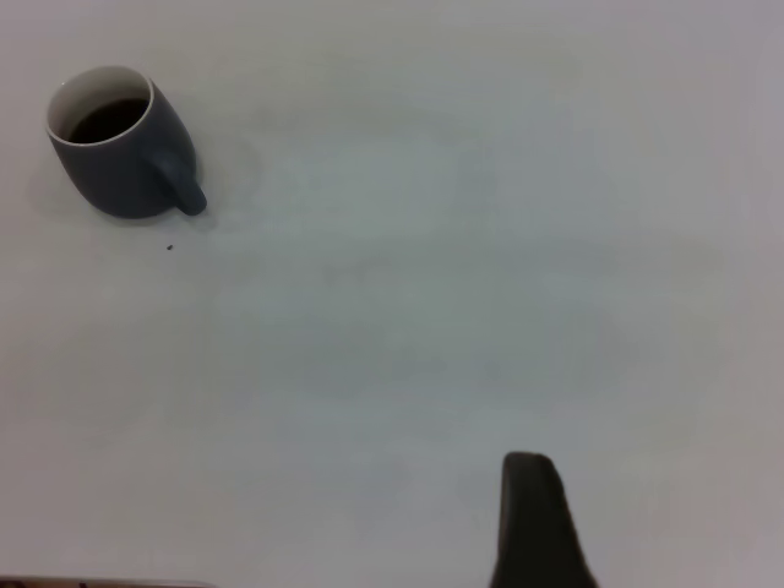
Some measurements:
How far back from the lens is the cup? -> Roughly 21.2 in.
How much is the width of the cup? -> Roughly 3.7 in.
